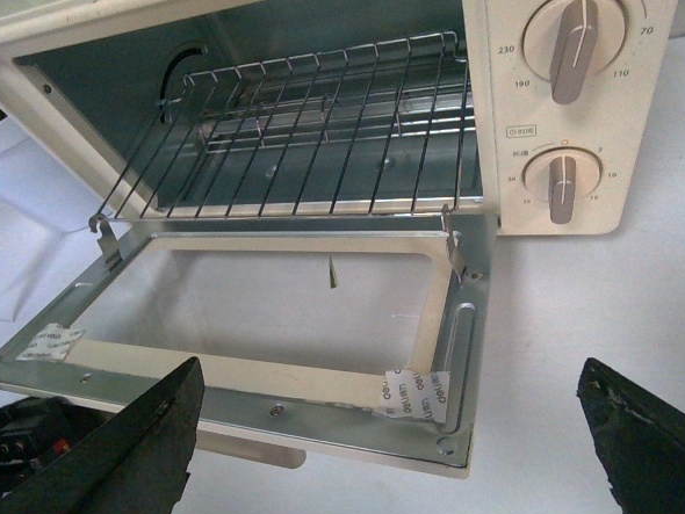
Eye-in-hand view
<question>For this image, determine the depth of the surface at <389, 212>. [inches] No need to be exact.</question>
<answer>12 inches</answer>
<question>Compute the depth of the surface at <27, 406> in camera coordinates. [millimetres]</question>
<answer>268 millimetres</answer>
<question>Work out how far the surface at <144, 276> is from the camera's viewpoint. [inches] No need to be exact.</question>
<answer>14 inches</answer>
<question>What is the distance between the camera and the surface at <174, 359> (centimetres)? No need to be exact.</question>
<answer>26 centimetres</answer>
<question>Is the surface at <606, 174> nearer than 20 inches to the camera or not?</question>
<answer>Yes</answer>
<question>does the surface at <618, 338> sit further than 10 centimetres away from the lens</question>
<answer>Yes</answer>
